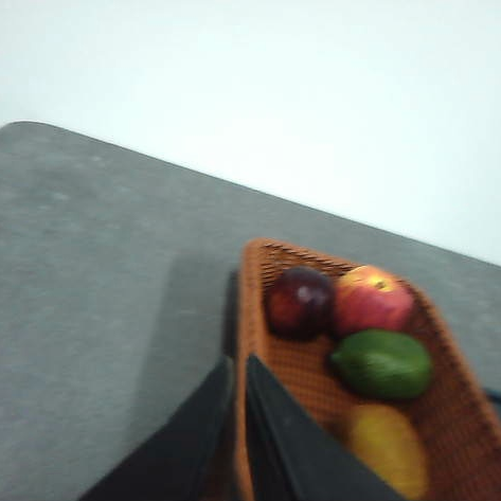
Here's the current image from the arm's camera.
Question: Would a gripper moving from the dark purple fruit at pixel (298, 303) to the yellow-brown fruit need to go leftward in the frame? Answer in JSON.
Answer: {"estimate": "no"}

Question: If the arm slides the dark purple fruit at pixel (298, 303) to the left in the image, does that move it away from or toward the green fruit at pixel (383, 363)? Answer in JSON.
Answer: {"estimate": "away from"}

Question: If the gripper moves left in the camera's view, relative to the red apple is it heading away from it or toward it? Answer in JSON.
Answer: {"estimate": "away from it"}

